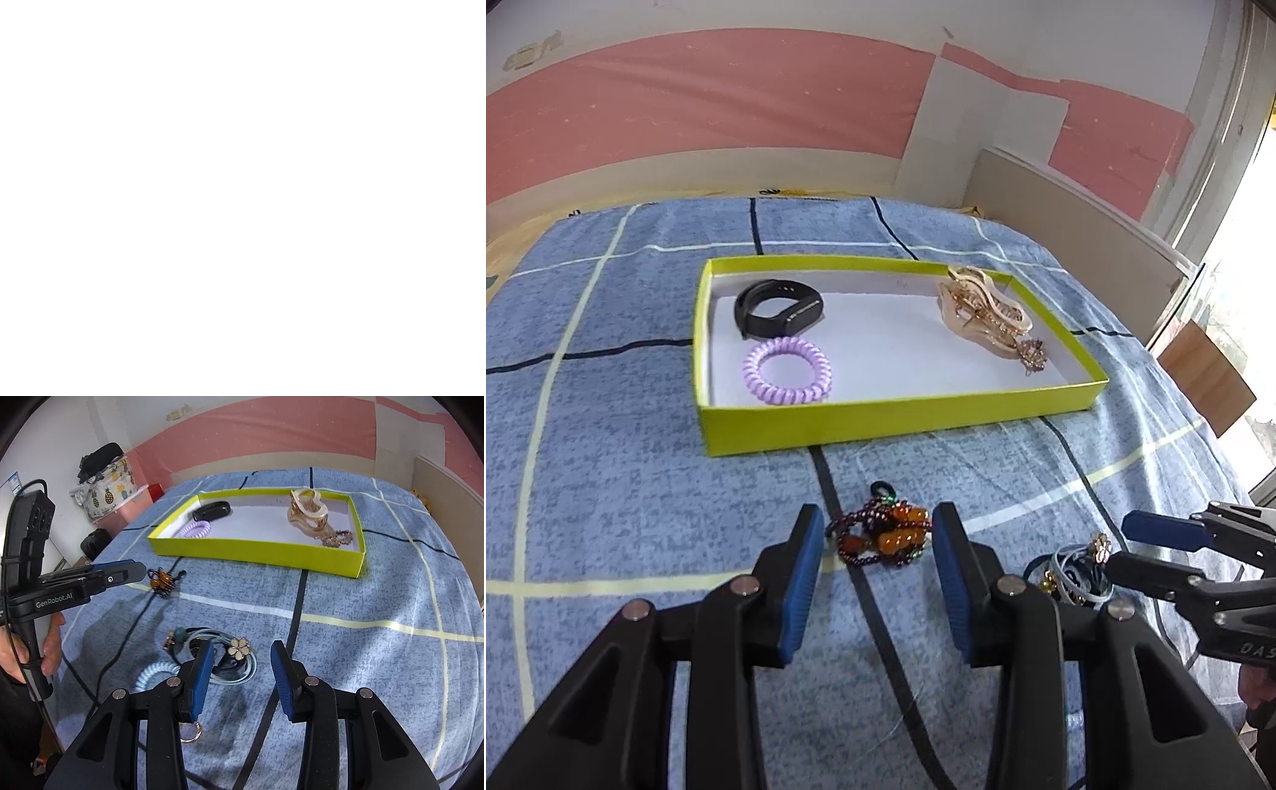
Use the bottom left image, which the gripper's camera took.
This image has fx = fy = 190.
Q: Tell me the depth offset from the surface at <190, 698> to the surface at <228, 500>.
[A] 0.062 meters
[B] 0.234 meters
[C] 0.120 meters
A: [B]
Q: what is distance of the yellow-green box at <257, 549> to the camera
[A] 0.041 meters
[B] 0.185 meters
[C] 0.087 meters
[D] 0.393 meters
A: [B]
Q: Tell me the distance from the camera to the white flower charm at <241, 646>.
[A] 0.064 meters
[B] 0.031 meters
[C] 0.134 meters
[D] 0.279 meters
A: [C]
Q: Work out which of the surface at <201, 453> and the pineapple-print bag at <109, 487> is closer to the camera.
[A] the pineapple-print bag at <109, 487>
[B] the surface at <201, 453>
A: [A]
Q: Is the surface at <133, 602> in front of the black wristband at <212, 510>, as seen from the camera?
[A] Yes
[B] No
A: [A]
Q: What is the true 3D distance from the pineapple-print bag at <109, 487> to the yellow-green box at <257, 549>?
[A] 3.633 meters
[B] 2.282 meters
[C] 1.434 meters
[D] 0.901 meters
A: [C]
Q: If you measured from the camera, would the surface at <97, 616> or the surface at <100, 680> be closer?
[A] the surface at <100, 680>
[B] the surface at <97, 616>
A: [A]
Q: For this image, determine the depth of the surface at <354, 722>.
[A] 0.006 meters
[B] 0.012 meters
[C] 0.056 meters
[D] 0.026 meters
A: [C]
